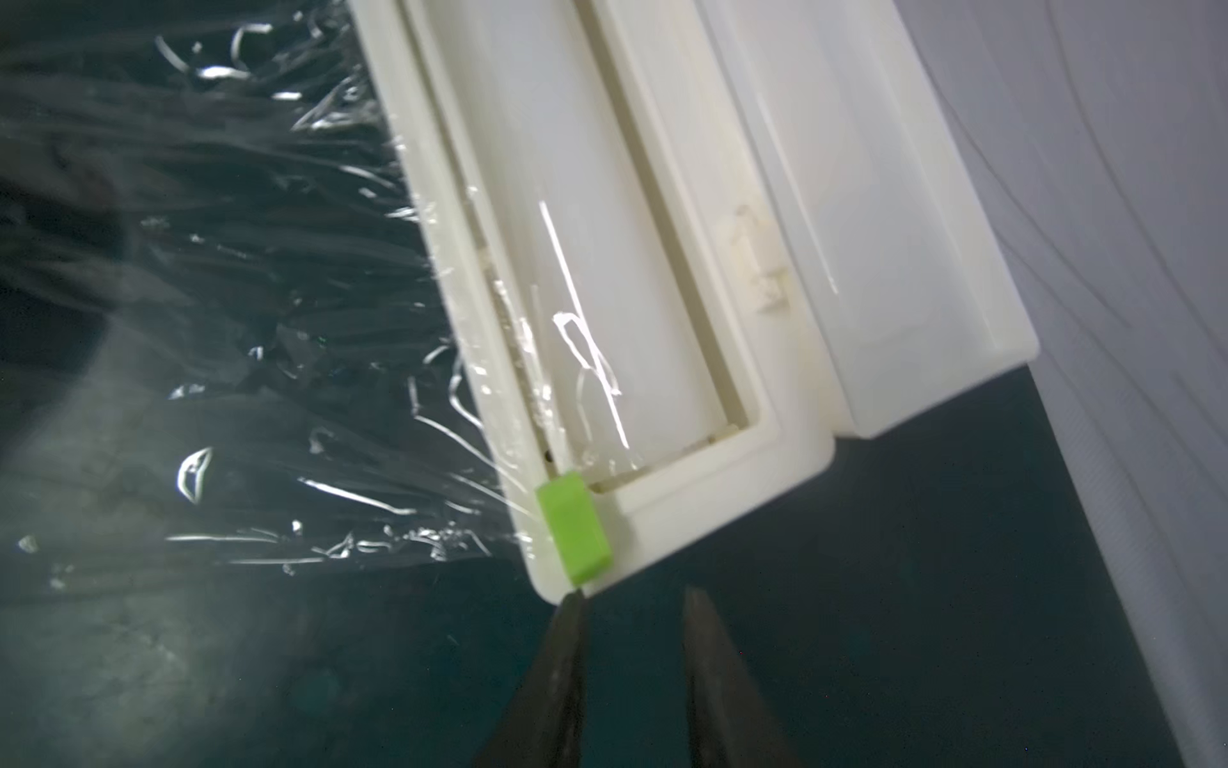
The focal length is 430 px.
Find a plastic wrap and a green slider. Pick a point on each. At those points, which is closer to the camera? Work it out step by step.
Plastic wrap: at (240, 417), depth: about 15.7 cm
Green slider: at (565, 500), depth: about 10.3 cm
Comparison: 10.3 < 15.7
Closer to the camera: green slider
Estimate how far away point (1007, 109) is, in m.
0.263
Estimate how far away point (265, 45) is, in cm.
18.1
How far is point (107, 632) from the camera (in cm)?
13.9
